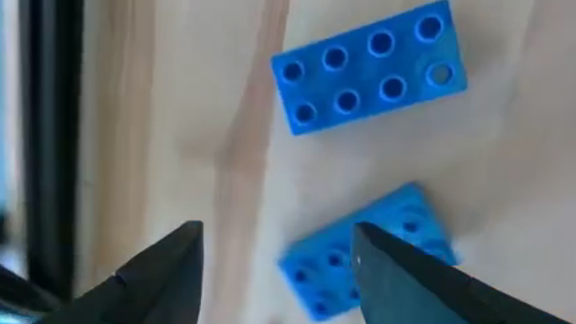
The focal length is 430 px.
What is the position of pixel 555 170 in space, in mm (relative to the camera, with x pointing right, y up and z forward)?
(100, -3, 170)

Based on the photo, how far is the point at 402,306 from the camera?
82 mm

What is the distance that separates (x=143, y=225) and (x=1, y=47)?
11.5cm

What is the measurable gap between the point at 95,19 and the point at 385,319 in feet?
0.58

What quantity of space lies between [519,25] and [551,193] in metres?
0.06

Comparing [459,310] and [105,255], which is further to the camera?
[105,255]

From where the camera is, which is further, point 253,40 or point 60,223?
point 60,223

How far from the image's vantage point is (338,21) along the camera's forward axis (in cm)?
17.2

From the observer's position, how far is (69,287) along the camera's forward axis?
21.7cm

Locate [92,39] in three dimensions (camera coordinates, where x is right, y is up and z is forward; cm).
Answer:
(-9.0, 5.7, 19.1)

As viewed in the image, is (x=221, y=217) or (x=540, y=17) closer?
(x=540, y=17)

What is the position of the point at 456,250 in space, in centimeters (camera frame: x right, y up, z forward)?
(6.9, -3.7, 18.4)

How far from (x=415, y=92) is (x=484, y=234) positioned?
0.223 ft

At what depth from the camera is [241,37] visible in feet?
0.59

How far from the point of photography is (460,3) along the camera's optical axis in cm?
16.4

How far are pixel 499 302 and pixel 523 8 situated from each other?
0.13 metres

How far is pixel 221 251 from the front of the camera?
0.668ft

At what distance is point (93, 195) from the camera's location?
209 millimetres

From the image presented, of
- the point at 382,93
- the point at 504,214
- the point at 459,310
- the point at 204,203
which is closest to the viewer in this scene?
the point at 459,310

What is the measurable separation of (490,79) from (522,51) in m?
0.01

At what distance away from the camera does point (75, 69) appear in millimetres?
191

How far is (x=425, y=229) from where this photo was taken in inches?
6.61

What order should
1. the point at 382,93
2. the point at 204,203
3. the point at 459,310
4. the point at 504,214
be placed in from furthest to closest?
the point at 204,203 → the point at 504,214 → the point at 382,93 → the point at 459,310
